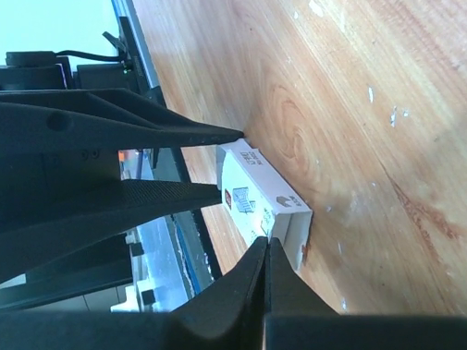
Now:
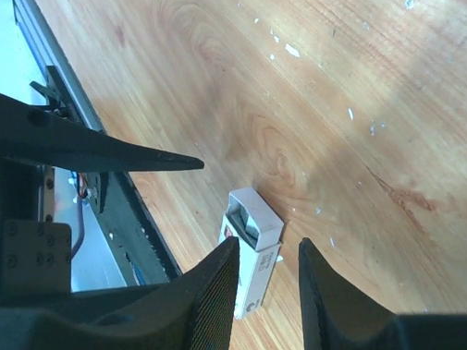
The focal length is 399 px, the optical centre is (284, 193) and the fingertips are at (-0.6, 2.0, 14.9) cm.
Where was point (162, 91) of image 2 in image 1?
[201, 49]
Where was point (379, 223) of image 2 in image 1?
[390, 239]
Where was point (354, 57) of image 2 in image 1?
[381, 19]
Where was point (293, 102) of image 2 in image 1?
[313, 74]
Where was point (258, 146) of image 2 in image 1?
[277, 121]
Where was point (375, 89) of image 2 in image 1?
[401, 64]
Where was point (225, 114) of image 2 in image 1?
[250, 79]
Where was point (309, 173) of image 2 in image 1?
[322, 161]
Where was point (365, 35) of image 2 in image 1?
out of view
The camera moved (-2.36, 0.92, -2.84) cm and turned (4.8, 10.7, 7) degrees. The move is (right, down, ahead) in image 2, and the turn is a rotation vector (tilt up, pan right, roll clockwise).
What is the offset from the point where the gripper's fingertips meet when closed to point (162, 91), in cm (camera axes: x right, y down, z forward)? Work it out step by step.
Same point in image 1: (201, 49)
Lens distortion: small
Corrected for the turn = (201, 49) rotated by (-4.8, -10.7, -7) degrees = (107, 94)
Disparity in x = 107 - 162 = -55 px
Pixels from centre = 107 - 284 = -177 px
Depth = (focal length * move right - pixels from centre * move ahead) / disparity = (399 * (-2.36) - (-177) * (-2.84)) / (-55) = (-941.64 - 502.68) / (-55) = -1444.32 / (-55) = 26.3 cm
Right of the camera = (x - centre x) * depth / focal length = (162 - 284) * 26.3 / 399 = -8.0 cm
Down from the camera = (y - centre y) * depth / focal length = (91 - 193) * 26.3 / 399 = -6.7 cm
Offset = (right, down, depth) - fingertips = (-8.0, -6.7, 26.3) - (-0.6, 2.0, 14.9) = (-7.4, -8.7, 11.4) cm
Is that point where the fingertips would close? no
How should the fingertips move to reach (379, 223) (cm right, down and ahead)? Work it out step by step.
Same point in image 1: (390, 239)
Lens distortion: small
Corrected for the turn = (390, 239) rotated by (-4.8, -10.7, -7) degrees = (321, 263)
Disparity in x = 321 - 379 = -58 px
Pixels from centre = 321 - 284 = 37 px
Depth = (focal length * move right - pixels from centre * move ahead) / disparity = (399 * (-2.36) - 37 * (-2.84)) / (-58) = (-941.64 - (-105.08)) / (-58) = -836.56 / (-58) = 14.4 cm
Right of the camera = (x - centre x) * depth / focal length = (379 - 284) * 14.4 / 399 = 3.4 cm
Down from the camera = (y - centre y) * depth / focal length = (223 - 193) * 14.4 / 399 = 1.1 cm
Offset = (right, down, depth) - fingertips = (3.4, 1.1, 14.4) - (-0.6, 2.0, 14.9) = (4.0, -0.9, -0.5) cm
Is that point where the fingertips would close? maybe
